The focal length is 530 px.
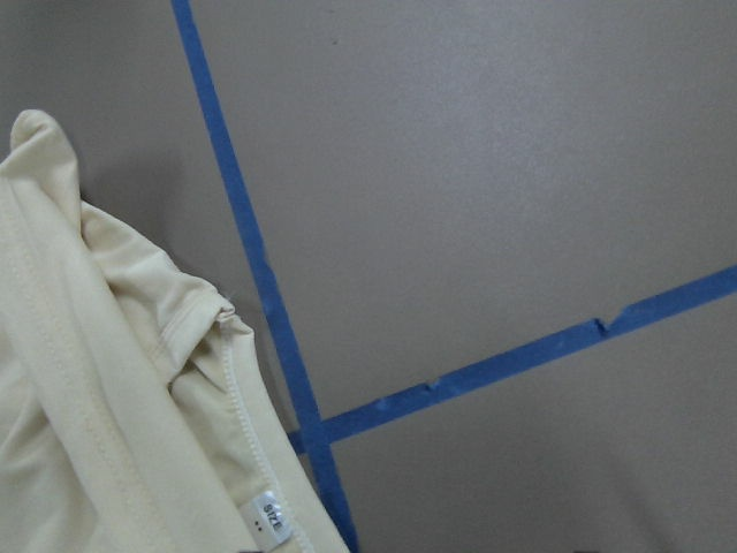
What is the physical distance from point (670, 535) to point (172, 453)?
19.1cm

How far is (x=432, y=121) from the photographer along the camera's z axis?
257mm

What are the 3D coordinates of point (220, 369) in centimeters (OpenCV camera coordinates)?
(-6.6, 4.2, 23.4)

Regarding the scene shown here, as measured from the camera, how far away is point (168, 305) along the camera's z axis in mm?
243

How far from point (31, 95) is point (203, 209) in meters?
0.141

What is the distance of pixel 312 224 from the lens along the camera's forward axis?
0.253m

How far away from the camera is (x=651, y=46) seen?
0.248 meters

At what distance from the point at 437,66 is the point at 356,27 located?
51 mm

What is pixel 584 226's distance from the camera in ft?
0.753

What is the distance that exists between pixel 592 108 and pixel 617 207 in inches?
1.97

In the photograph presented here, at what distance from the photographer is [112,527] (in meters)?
0.208

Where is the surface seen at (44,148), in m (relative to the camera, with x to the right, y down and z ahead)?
(-0.156, -0.061, 0.255)

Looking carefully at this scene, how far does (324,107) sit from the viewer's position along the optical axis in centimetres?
27.0

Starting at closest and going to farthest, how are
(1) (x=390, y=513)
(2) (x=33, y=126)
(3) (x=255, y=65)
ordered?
(1) (x=390, y=513), (2) (x=33, y=126), (3) (x=255, y=65)

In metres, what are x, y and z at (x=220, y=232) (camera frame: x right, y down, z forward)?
(-0.073, -0.021, 0.260)

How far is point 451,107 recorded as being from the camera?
10.13 inches

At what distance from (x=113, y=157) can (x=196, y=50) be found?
2.95 inches

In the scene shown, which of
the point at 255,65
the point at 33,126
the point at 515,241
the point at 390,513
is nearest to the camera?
the point at 390,513

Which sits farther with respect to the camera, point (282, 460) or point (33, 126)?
point (33, 126)

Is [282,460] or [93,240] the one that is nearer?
[282,460]

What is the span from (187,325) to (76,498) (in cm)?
8.5

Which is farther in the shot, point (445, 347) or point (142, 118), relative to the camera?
point (142, 118)

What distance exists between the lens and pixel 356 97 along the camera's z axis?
0.269m
